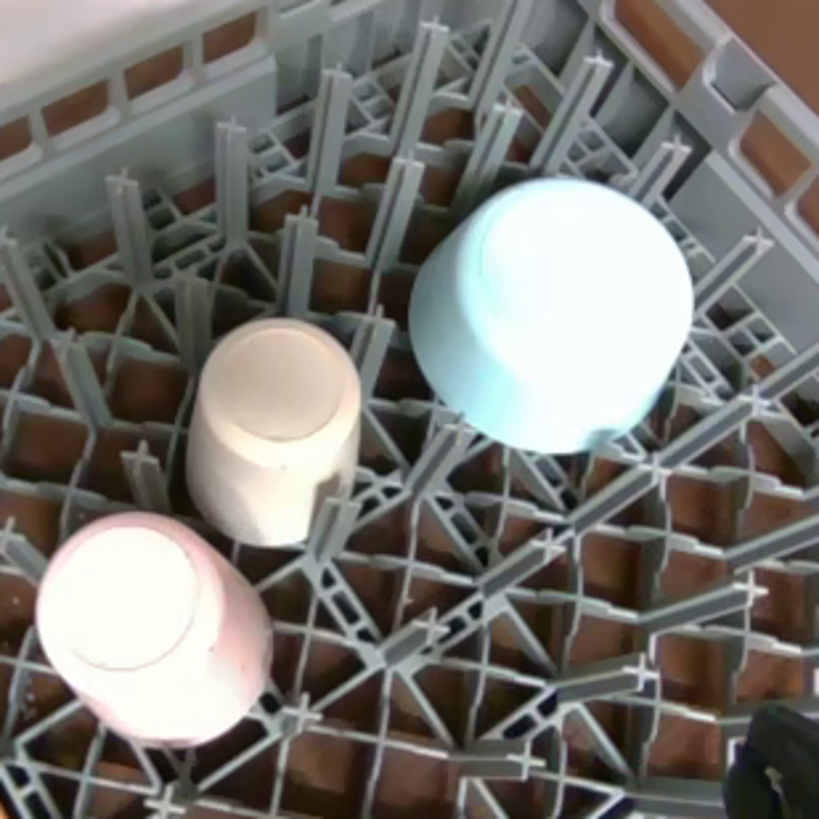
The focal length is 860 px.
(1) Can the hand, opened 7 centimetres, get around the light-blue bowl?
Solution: no
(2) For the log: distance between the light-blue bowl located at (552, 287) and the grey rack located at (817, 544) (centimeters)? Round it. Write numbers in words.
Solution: eighteen centimetres
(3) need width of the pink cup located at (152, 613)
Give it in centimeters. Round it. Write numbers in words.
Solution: six centimetres
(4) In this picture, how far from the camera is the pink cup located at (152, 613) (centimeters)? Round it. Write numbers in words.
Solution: twenty-five centimetres
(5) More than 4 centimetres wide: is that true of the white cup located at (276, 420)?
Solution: yes
